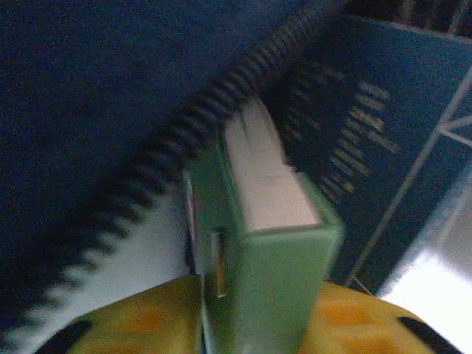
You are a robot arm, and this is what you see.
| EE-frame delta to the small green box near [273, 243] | right: 0.004 m, up: 0.042 m, back: 0.031 m |
